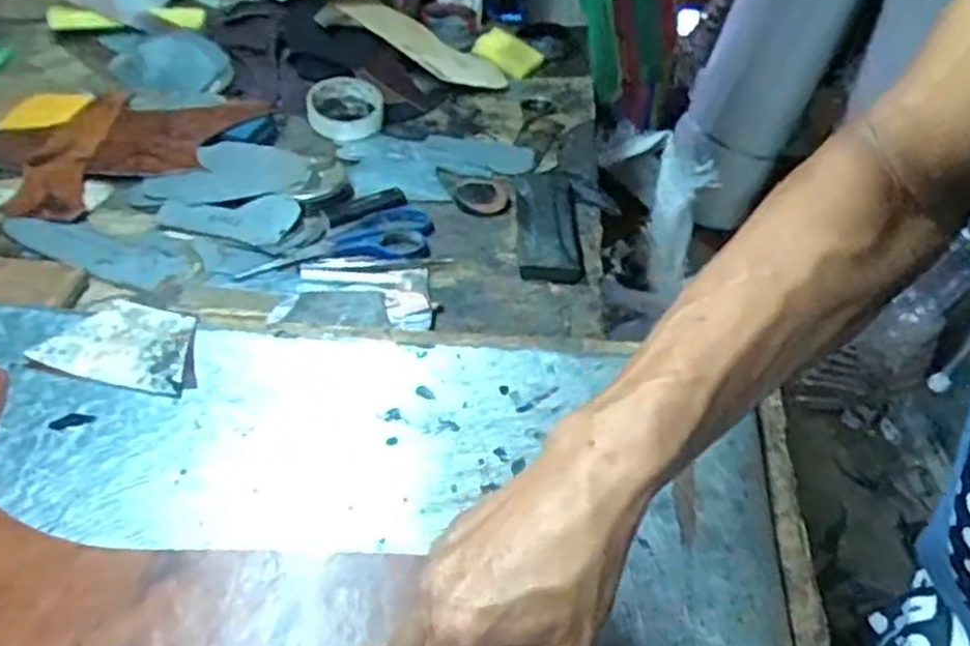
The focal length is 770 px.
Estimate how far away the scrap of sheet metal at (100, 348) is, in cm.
56.0
